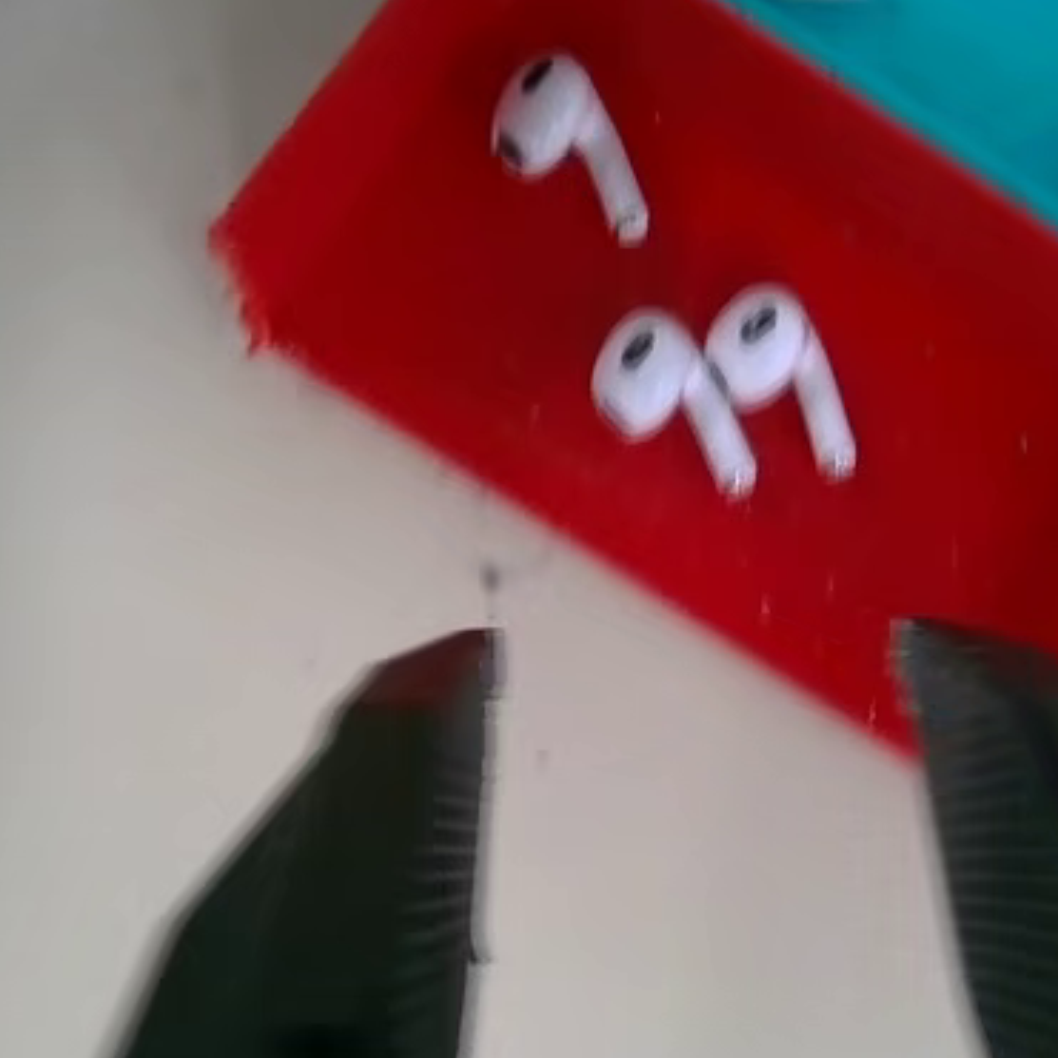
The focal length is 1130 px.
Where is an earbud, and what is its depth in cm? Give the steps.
Location: (765, 352)
Opposite edges: (745, 409), (827, 369)
Span in the image = √((827 - 745)² + (409 - 369)²) = 91 px
Physical span ≈ 1.8 cm
Depth = focal length · physical span / span in the image = 1130 · 1.8 / 91 = 22.4 cm
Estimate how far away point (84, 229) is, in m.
0.199
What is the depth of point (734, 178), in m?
0.215
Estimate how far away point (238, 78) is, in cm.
20.7
